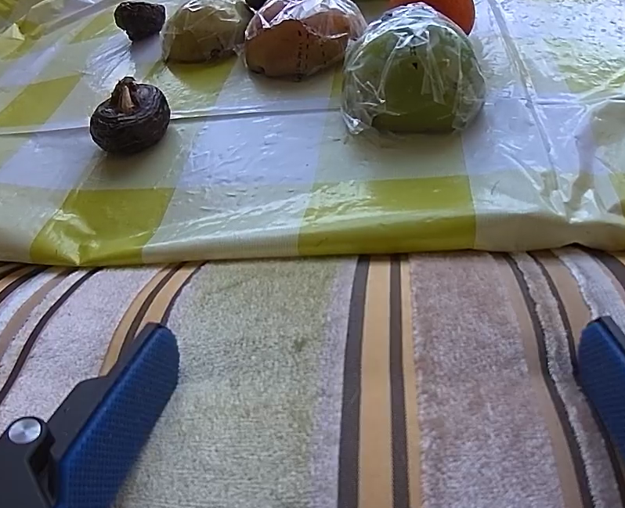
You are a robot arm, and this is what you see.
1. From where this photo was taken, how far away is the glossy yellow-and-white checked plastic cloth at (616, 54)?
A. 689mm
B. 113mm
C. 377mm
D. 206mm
D.
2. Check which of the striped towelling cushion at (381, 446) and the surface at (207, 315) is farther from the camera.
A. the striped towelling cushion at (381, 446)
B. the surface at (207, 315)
B.
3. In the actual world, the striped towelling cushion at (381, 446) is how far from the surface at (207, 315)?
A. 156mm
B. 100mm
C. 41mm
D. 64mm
D.
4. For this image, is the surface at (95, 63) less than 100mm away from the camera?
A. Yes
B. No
B.
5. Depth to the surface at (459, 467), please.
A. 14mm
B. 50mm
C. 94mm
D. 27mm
C.
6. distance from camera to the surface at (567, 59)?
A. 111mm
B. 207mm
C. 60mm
B.
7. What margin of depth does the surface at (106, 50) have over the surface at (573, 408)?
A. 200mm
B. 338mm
A.
